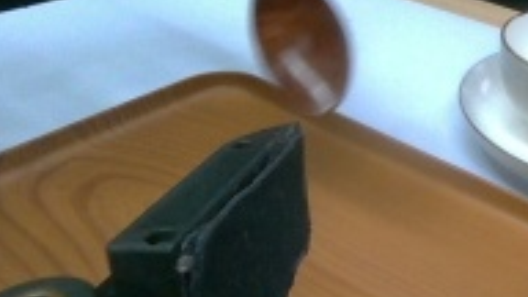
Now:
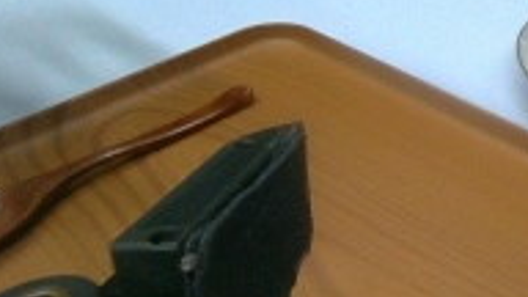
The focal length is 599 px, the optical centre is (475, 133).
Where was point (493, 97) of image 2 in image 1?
[435, 142]
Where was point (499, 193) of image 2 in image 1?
[442, 234]
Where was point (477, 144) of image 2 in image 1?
[421, 187]
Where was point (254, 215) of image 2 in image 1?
on the gripper
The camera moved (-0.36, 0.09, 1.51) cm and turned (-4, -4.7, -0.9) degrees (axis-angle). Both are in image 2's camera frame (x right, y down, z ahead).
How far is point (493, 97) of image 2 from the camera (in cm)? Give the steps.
Match in image 1: (435, 142)
Lens distortion: small
Corrected for the turn = (435, 142) rotated by (4, 4.7, 0.9) degrees = (484, 100)
Shift in x = 484 - 493 = -9 px, too small to triangulate
Depth ≈ 37.7 cm
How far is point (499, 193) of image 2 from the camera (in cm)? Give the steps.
Match in image 1: (442, 234)
Lens distortion: small
Corrected for the turn = (442, 234) rotated by (4, 4.7, 0.9) degrees = (490, 191)
Shift in x = 490 - 499 = -9 px, too small to triangulate
Depth ≈ 30.1 cm
